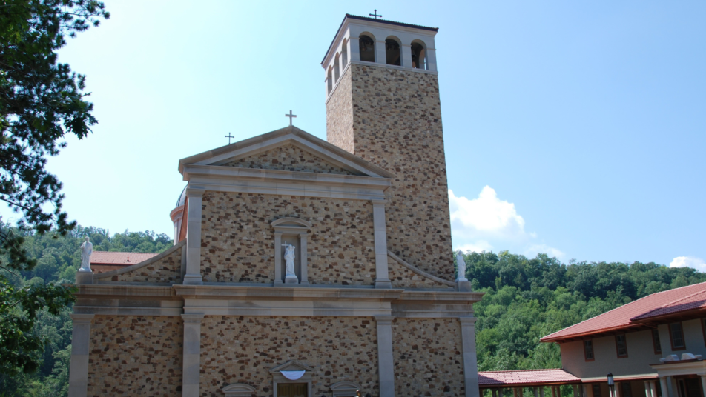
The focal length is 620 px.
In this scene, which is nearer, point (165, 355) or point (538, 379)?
point (165, 355)

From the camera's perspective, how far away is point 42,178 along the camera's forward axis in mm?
15602

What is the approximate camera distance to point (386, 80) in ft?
99.5

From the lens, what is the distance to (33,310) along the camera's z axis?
13871mm

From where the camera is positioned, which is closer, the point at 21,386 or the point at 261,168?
the point at 261,168

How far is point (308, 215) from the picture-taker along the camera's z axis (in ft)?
80.8

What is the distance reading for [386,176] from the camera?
26.1 metres

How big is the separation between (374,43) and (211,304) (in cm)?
1576

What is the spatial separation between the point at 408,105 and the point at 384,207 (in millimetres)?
6389

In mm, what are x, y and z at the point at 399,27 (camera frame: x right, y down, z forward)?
(2342, -8644, 31363)

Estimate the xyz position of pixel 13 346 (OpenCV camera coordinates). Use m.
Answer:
(-7.56, 3.30, 13.68)

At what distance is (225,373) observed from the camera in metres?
21.8

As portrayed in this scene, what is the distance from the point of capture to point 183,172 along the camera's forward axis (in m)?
23.7

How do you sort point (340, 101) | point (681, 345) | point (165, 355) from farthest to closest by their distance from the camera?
point (340, 101)
point (681, 345)
point (165, 355)

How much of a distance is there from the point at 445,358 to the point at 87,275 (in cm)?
1401

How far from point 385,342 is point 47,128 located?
15.0 m

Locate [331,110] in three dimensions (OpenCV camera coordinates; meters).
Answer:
(-1.13, -4.68, 32.94)

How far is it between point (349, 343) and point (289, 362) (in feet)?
8.21

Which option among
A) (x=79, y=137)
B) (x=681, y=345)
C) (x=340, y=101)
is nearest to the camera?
(x=79, y=137)

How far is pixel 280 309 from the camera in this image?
22.9 meters

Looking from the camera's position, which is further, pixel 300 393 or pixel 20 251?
pixel 300 393

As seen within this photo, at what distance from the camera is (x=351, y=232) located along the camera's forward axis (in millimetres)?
25084

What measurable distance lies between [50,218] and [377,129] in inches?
657
